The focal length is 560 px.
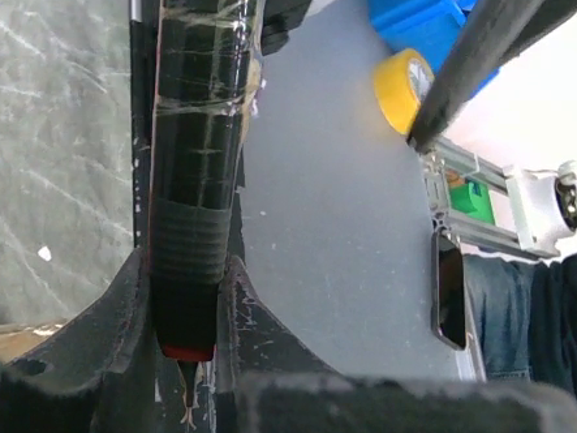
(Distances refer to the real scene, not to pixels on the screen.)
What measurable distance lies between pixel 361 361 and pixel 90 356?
55.2 cm

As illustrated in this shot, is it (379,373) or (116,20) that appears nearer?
(116,20)

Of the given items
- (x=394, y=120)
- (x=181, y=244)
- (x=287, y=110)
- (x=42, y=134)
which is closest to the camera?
(x=181, y=244)

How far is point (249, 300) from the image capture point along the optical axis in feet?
0.349

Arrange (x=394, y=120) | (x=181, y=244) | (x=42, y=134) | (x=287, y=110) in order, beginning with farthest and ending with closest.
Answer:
1. (x=394, y=120)
2. (x=287, y=110)
3. (x=42, y=134)
4. (x=181, y=244)

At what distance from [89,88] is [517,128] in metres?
1.056

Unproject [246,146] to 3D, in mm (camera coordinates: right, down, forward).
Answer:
(-42, -69, 552)

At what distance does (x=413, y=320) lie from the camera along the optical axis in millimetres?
713

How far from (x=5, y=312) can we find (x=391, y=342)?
17.45 inches

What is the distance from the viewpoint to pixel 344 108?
2.361ft

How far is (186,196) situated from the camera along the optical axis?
0.106m

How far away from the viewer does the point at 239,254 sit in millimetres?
501

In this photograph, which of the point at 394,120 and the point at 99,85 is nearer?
the point at 99,85

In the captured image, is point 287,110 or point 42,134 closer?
point 42,134

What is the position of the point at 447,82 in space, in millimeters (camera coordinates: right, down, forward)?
(30, -26, 113)

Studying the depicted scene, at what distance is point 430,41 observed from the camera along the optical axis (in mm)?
841

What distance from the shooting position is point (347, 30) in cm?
77.9

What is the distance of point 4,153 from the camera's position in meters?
0.357

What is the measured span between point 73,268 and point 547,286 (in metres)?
0.878

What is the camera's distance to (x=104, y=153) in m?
0.421

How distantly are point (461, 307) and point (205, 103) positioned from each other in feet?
2.429

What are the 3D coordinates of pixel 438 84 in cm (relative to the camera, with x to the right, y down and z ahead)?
(2.9, -2.6, 11.5)

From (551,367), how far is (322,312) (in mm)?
550
